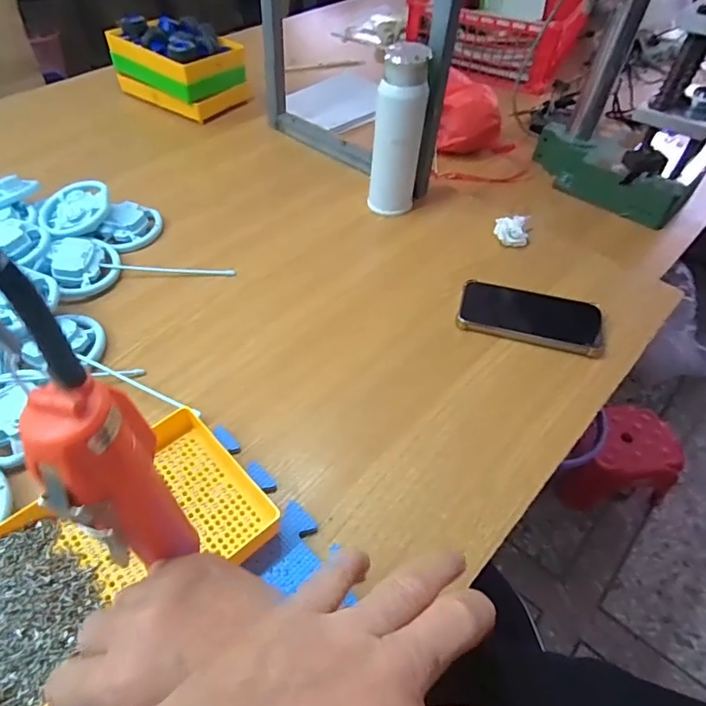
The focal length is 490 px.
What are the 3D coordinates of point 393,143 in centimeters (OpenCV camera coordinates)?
(5.5, -29.3, 70.1)

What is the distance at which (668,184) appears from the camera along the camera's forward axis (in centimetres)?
79.9

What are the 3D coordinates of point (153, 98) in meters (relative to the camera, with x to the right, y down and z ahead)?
(-0.409, -0.518, 0.989)

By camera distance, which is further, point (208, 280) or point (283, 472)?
point (208, 280)

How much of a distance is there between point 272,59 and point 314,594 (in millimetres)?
912

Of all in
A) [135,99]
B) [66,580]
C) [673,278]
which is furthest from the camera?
[673,278]

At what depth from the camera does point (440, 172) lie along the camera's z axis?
0.911 meters

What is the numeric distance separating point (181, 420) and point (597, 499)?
48.86 inches

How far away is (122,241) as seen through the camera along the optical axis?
0.676 metres

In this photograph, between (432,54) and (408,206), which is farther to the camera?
(408,206)

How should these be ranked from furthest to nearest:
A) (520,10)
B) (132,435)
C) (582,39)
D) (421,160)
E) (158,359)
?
1. (520,10)
2. (582,39)
3. (421,160)
4. (158,359)
5. (132,435)

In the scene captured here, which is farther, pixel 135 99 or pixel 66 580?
pixel 135 99

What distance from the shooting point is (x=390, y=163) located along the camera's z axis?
723 millimetres

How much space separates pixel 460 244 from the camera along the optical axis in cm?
72.8

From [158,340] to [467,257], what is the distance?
16.83 inches

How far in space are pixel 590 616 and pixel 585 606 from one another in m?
0.023

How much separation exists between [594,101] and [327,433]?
2.476ft

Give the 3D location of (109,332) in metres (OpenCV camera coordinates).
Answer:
(-0.293, -0.025, 0.571)

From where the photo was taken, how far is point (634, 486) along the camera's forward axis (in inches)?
52.68

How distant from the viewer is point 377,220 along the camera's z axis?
0.777 m

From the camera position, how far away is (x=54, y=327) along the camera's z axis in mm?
163

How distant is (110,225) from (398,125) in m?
0.426

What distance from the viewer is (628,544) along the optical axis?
1279mm
